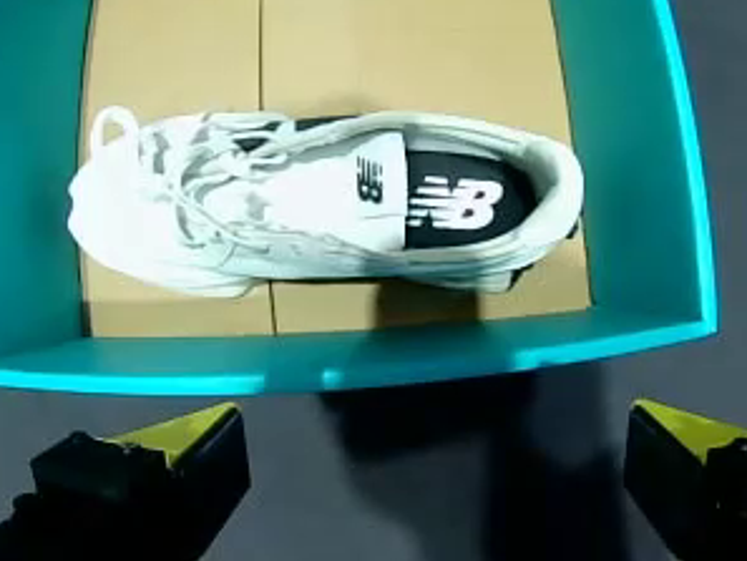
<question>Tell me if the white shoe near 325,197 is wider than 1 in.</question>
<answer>Yep.</answer>
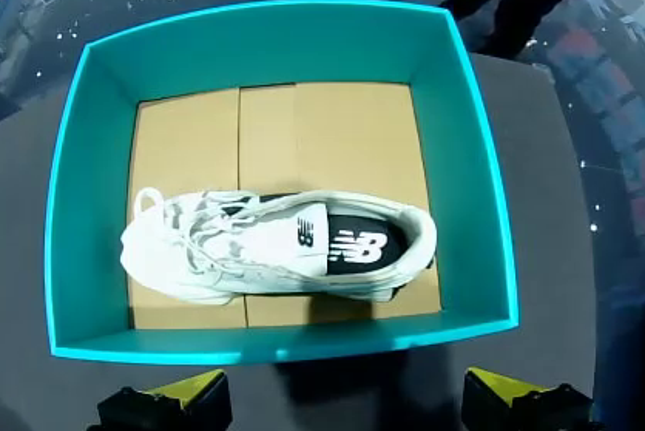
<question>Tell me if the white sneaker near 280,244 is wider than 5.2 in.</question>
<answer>Nope.</answer>
